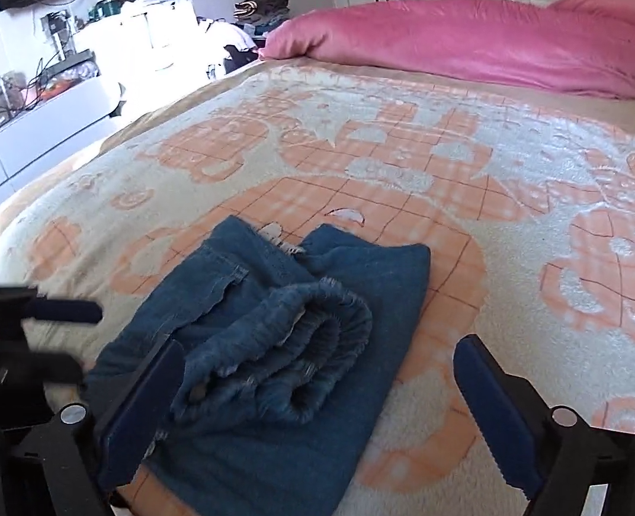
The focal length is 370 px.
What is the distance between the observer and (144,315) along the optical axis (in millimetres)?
241

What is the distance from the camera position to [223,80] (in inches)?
36.89

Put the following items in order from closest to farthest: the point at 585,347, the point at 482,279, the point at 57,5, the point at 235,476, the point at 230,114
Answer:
the point at 235,476 < the point at 585,347 < the point at 482,279 < the point at 230,114 < the point at 57,5

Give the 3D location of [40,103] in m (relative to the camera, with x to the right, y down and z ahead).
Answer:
(-1.111, -0.604, 1.046)

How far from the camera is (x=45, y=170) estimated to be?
1.100m

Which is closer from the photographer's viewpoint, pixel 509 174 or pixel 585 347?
pixel 585 347

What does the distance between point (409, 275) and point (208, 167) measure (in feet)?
1.149

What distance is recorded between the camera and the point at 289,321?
0.658ft

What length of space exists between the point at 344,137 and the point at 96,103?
1297 millimetres

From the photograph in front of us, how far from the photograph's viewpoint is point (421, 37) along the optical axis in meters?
0.731

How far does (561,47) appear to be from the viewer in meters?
0.587

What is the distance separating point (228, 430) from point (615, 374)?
0.257 metres

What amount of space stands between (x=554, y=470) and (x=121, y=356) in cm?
24.5

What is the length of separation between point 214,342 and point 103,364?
96mm

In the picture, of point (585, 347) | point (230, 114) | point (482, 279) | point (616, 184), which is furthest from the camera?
point (230, 114)

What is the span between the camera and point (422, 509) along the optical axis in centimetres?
15.2

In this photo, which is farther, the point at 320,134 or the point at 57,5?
the point at 57,5

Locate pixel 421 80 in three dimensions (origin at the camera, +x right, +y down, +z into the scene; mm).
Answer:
(228, -385, 707)

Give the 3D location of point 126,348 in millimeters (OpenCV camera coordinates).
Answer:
(-131, 63, 221)

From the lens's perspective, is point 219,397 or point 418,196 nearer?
point 219,397

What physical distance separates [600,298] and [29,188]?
0.969 m

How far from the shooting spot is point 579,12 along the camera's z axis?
716mm

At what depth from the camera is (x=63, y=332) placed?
29.0 cm
